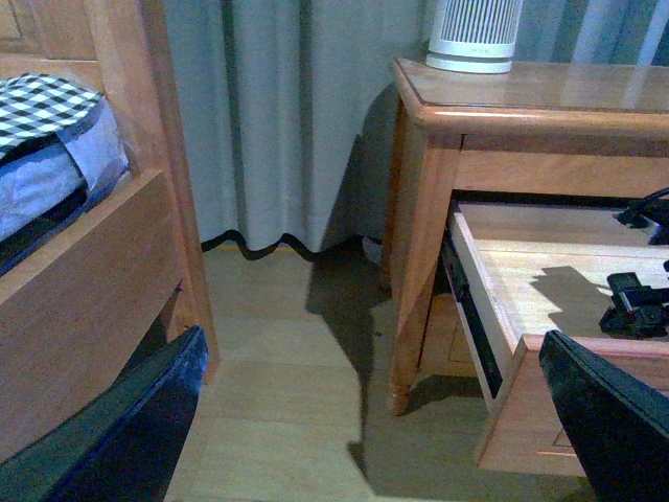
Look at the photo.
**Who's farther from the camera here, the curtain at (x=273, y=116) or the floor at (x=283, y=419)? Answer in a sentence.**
The curtain is further.

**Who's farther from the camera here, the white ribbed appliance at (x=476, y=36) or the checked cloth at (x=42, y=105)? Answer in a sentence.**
The white ribbed appliance is further.

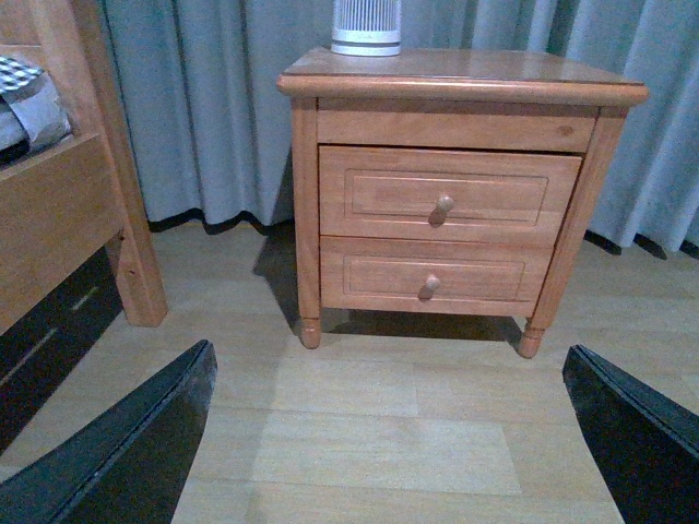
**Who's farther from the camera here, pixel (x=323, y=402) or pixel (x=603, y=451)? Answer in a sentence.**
Pixel (x=323, y=402) is further.

